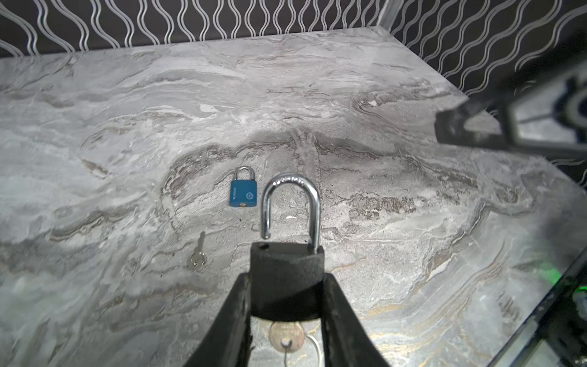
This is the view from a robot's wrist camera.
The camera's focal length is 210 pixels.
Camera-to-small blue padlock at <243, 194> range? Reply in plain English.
The small blue padlock at <243, 194> sits about 11 inches away.
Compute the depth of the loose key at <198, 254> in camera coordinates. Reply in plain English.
Roughly 10 inches from the viewpoint.
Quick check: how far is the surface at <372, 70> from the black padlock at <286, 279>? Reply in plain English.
Around 23 inches, point to point.
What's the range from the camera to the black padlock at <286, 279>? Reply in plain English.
The black padlock at <286, 279> sits about 3 inches away.
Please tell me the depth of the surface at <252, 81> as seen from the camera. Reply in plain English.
Somewhere near 18 inches.
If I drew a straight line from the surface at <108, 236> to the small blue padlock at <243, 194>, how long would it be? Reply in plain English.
The distance is about 7 inches.
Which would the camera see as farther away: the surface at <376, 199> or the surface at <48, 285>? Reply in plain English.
the surface at <376, 199>
